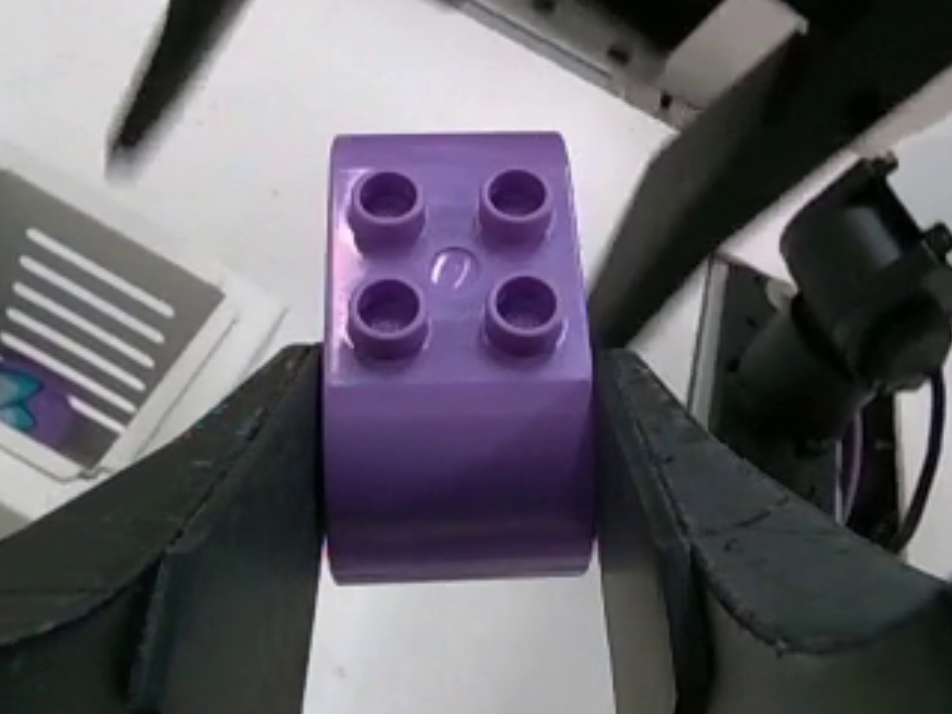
The maximum extent of the purple lego brick is roughly 5.7 cm.
The width of the purple lego brick is 3.1 cm.
The scene depth at the purple lego brick is 13.5 cm.
